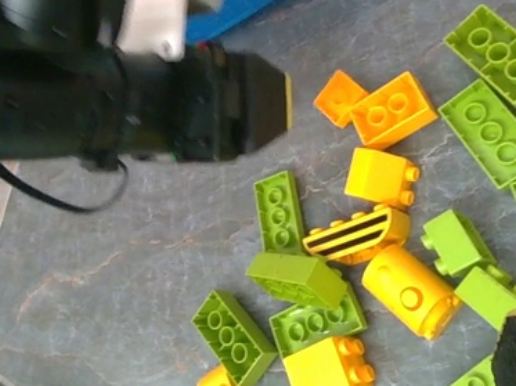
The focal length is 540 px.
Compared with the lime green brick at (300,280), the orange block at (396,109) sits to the right in the photo.
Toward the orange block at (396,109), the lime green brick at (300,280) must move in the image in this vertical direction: up.
